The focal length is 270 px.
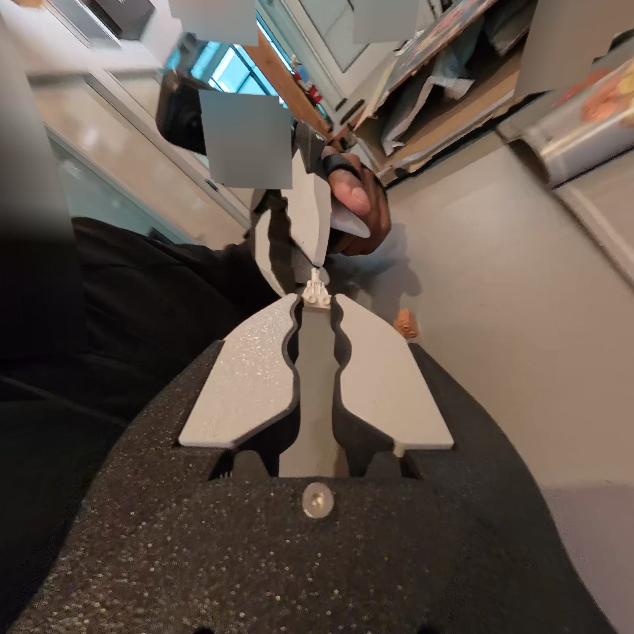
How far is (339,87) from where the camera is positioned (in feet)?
16.225

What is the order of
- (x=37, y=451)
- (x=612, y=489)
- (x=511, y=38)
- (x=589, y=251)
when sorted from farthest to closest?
(x=511, y=38) > (x=37, y=451) > (x=589, y=251) > (x=612, y=489)

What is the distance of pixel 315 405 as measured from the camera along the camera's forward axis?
221 mm

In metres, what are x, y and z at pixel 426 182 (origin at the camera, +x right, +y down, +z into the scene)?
(0.130, -0.158, 0.314)

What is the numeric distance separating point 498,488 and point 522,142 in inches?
11.89

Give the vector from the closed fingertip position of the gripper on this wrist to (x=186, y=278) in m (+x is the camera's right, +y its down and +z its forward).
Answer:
(-0.164, -0.038, 0.190)

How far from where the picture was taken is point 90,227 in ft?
0.996

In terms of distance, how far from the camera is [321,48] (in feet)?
15.368

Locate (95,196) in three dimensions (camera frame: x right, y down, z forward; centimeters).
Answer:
(-183.8, -100.2, 220.8)

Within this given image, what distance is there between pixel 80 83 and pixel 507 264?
12.419 ft

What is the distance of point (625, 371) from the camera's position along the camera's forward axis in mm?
109

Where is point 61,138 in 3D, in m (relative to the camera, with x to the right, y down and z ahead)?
(-1.891, -1.321, 1.972)

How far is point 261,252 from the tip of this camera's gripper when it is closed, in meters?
0.070

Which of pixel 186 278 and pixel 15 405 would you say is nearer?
pixel 15 405

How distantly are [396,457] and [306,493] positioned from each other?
2.3cm

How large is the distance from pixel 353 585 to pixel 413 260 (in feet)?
0.789

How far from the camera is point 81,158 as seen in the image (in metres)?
2.064

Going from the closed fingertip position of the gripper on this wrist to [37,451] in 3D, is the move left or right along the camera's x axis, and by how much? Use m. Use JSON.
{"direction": "left", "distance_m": 0.184}

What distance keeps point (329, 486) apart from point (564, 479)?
11.1 centimetres

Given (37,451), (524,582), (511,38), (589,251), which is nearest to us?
(524,582)

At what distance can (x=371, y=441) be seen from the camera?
67 millimetres

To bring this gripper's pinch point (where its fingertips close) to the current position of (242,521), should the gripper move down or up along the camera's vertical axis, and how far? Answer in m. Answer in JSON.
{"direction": "down", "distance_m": 0.046}

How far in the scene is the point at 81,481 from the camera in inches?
7.01

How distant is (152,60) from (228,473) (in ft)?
15.989

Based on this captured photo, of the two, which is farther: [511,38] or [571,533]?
[511,38]

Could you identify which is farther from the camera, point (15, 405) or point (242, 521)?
point (15, 405)

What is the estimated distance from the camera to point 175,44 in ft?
10.705
